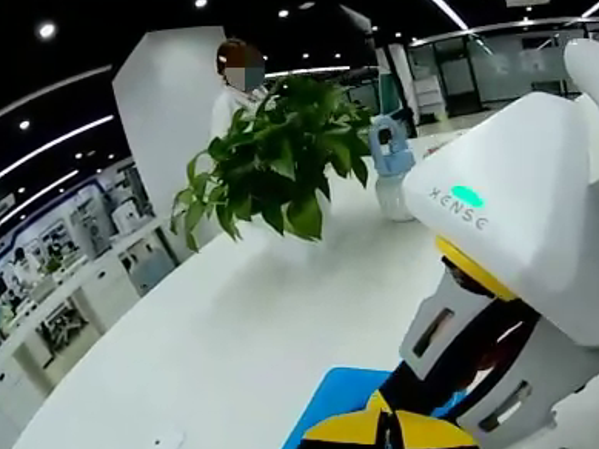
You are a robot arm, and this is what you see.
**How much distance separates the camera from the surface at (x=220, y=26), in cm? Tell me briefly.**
Relative to the camera, the surface at (x=220, y=26) sits at a depth of 335.0 cm.

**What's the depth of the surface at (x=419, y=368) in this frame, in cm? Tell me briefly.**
The distance between the lens and the surface at (x=419, y=368) is 13.1 cm.

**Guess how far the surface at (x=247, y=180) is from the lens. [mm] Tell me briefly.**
The surface at (x=247, y=180) has a depth from the camera of 520 mm.

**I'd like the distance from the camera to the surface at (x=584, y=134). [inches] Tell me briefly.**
From where the picture was taken, the surface at (x=584, y=134) is about 2.0 in away.

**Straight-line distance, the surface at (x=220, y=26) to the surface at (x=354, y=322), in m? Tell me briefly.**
Taking depth into account, the surface at (x=220, y=26) and the surface at (x=354, y=322) are 4.034 m apart.

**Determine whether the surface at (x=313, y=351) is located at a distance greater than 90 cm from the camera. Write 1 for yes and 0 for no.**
0

